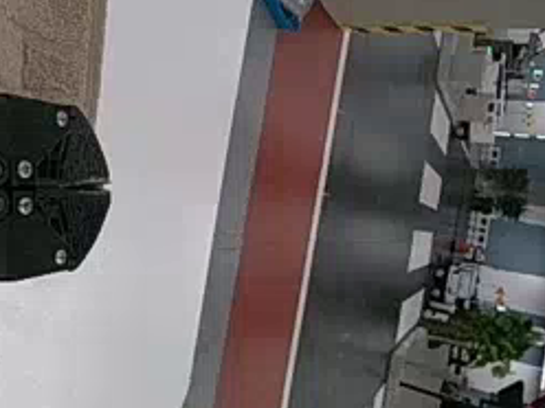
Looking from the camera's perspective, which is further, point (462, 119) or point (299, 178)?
point (462, 119)

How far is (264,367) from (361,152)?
5.920 ft

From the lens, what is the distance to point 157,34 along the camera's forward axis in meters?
0.313

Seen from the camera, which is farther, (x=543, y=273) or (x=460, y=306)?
(x=543, y=273)

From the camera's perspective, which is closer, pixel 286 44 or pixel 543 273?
pixel 286 44

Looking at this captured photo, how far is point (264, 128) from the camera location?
7.208 ft

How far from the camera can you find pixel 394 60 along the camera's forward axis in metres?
4.143

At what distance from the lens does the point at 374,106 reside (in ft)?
12.473

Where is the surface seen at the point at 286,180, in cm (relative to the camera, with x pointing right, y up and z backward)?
(7.4, 12.4, -251.6)

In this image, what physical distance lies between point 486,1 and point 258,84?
3.678ft

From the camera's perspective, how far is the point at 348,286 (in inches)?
153.56

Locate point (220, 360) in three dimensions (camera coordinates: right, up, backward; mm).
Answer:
(-233, -706, -2175)

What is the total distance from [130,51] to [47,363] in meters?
0.193

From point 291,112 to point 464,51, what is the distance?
5017mm

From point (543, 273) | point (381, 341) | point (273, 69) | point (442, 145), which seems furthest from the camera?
point (543, 273)

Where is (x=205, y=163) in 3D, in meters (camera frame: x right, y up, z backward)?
(-0.054, 0.033, -0.381)

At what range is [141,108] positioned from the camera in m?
0.311

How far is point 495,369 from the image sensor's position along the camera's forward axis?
7.786 meters

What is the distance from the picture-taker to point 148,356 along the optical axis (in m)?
0.354

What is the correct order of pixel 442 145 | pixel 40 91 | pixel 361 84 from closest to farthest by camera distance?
1. pixel 40 91
2. pixel 361 84
3. pixel 442 145

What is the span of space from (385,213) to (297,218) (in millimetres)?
2159

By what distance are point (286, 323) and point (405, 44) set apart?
2.915m

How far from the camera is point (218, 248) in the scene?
200.2 cm
